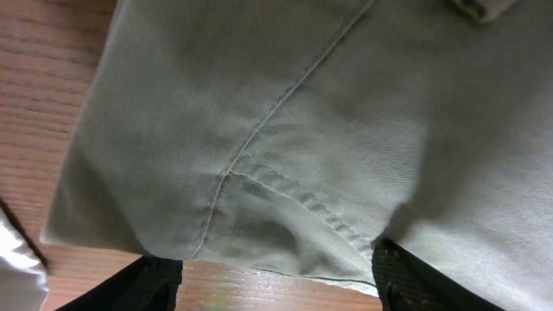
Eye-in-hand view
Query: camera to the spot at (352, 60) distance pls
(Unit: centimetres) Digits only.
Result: 6.0
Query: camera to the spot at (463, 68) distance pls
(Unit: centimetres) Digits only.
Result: 6.3
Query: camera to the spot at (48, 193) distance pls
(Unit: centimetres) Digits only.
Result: 9.6
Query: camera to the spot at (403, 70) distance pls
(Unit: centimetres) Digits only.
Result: 6.2
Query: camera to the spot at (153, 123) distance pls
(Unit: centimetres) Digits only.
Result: 6.4
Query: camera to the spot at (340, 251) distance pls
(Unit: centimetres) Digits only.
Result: 10.2
